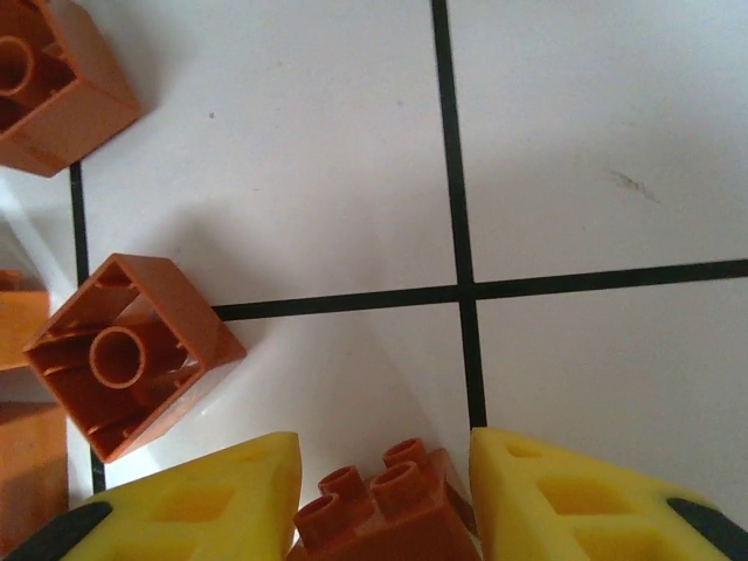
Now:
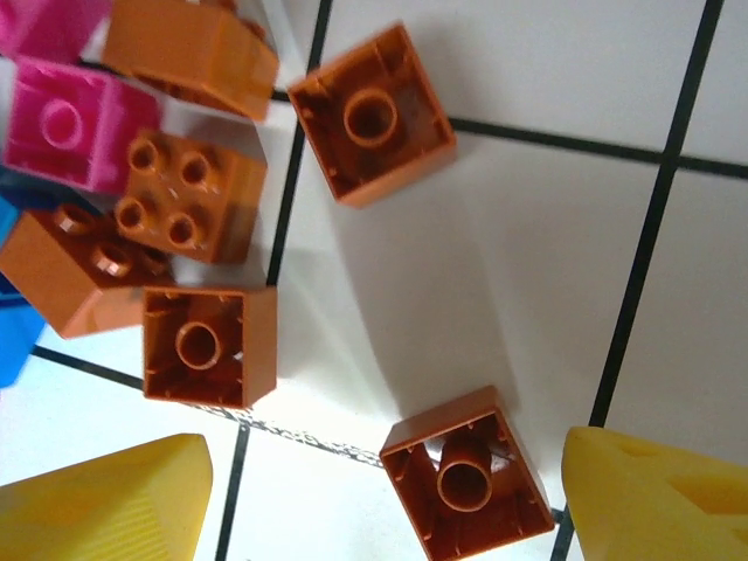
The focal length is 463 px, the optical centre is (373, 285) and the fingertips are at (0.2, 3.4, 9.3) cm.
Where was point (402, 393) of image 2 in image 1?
out of view
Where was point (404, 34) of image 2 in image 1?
[124, 264]
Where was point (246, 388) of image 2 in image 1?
out of view
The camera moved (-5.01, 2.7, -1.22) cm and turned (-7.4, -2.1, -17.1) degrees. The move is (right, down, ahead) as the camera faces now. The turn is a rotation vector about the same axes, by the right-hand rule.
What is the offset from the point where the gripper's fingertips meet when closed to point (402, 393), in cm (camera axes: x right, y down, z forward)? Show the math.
Match in image 1: out of view, so can't triangulate
Estimated depth ≈ 13.5 cm
Right of the camera = (x - centre x) × depth / focal length = (402 - 373) × 13.5 / 463 = 0.8 cm
Down from the camera = (y - centre y) × depth / focal length = (393 - 285) × 13.5 / 463 = 3.1 cm
From the fingertips = (right, down, depth) - fingertips = (0.8, 3.1, 13.5) - (0.2, 3.4, 9.3) = (0.6, -0.3, 4.2) cm
Between the fingers? no
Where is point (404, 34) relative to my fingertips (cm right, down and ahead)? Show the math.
Match in image 1: (124, 264)
Lens distortion: small
Without the rotation = (124, 264) rotated by (7.4, 2.1, 17.1) degrees = (166, 134)
Shift in x = 166 - 404 = -238 px
Pixels from centre = 166 - 373 = -207 px
Depth = (focal length × move right - pixels from centre × move ahead) / shift = (463 × (-5.01) - (-207) × (-1.22)) / (-238) = (-2319.63 - 252.54) / (-238) = -2572.17 / (-238) = 10.8 cm
Right of the camera = (x - centre x) × depth / focal length = (404 - 373) × 10.8 / 463 = 0.7 cm
Down from the camera = (y - centre y) × depth / focal length = (34 - 285) × 10.8 / 463 = -5.9 cm
From the fingertips = (right, down, depth) - fingertips = (0.7, -5.9, 10.8) - (0.2, 3.4, 9.3) = (0.5, -9.3, 1.5) cm
Between the fingers? no
